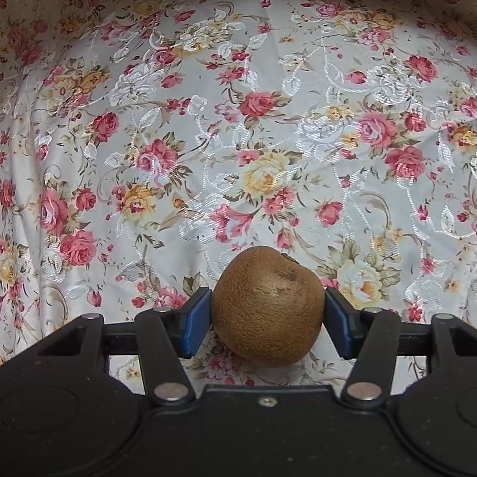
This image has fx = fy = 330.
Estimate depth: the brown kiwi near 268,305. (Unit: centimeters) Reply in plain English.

In camera coordinates, the brown kiwi near 268,305 has a depth of 12.3 cm.

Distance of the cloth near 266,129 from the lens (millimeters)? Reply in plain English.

From the viewpoint of this photo, the cloth near 266,129 is 212 mm away.

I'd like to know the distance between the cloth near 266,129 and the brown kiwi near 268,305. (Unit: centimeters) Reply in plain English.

distance from the cloth near 266,129 to the brown kiwi near 268,305 is roughly 12.8 cm

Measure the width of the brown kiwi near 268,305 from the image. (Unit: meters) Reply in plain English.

In reality, the brown kiwi near 268,305 is 0.049 m wide.

